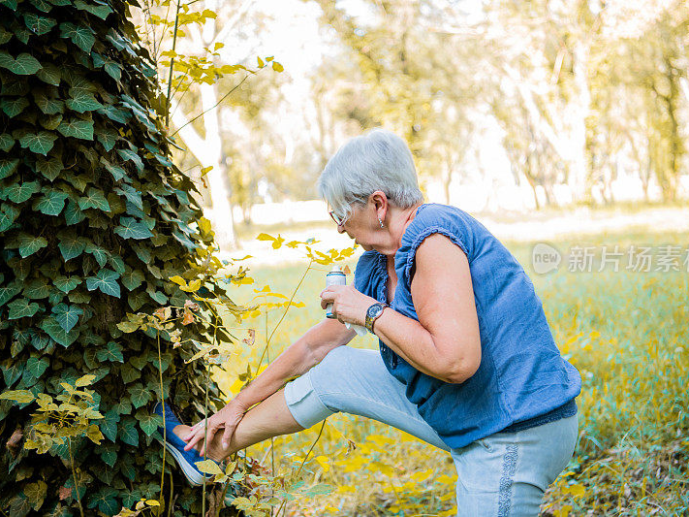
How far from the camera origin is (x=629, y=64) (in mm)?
23685

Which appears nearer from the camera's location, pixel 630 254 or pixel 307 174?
pixel 630 254

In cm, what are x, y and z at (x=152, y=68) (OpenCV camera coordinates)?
(-71, -71, 236)

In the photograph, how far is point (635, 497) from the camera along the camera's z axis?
2.78m

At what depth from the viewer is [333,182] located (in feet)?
6.68

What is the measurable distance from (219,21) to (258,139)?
22.3 metres

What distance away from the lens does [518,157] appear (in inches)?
1443

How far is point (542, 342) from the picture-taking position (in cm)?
186

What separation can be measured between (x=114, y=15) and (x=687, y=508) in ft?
9.45

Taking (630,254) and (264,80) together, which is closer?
(630,254)

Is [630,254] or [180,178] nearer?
[180,178]

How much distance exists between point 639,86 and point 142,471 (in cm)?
2741

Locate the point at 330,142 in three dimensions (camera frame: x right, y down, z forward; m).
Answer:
(-0.78, -6.78, 36.81)

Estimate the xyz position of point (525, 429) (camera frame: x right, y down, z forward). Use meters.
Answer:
(0.53, 0.49, 1.82)

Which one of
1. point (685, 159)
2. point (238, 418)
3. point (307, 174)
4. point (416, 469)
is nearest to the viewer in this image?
point (238, 418)

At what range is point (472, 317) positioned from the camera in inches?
67.4

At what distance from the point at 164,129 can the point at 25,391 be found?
1.03 meters

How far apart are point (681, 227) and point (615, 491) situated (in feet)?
29.5

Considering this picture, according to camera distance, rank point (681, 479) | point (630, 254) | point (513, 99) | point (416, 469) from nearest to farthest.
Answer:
point (681, 479), point (416, 469), point (630, 254), point (513, 99)

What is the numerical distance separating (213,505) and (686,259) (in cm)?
653

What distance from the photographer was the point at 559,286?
6.92 m

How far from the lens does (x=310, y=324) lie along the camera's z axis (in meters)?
6.15

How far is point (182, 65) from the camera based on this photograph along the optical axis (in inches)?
92.9
